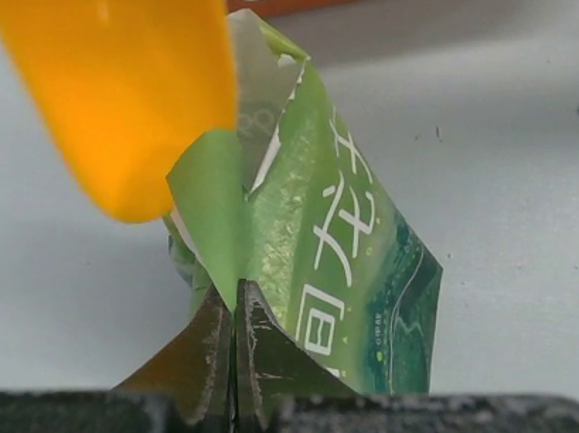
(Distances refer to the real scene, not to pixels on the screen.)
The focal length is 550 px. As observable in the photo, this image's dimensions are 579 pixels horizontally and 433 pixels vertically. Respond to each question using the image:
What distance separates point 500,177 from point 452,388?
0.154 metres

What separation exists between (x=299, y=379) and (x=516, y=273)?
350mm

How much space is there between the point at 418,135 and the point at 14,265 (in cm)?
37.6

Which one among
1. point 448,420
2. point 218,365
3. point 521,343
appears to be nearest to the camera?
point 448,420

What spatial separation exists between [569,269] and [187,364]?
0.365m

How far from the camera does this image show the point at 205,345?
94 mm

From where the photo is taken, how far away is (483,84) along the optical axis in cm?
43.2

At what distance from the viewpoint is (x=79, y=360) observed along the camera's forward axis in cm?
45.7

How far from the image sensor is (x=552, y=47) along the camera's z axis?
1.398ft

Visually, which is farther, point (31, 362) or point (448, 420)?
point (31, 362)

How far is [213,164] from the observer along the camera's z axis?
5.79 inches

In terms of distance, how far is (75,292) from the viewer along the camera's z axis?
1.551 ft

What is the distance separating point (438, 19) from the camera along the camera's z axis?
453mm

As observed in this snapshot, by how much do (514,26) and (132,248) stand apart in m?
0.354

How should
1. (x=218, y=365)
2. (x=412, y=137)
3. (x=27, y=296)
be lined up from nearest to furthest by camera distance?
(x=218, y=365) < (x=412, y=137) < (x=27, y=296)

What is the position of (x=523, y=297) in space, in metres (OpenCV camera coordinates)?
(0.159, 0.056, 0.391)

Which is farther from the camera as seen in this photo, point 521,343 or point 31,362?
point 31,362

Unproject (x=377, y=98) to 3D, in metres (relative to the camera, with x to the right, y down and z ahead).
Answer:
(0.069, -0.095, 0.450)

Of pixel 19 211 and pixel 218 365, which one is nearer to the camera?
pixel 218 365

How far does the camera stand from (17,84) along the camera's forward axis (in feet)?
1.792

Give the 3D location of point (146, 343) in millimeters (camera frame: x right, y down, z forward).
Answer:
(-118, 104, 446)

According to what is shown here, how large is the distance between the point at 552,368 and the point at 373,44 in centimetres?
27.6

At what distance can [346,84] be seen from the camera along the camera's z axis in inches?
18.08
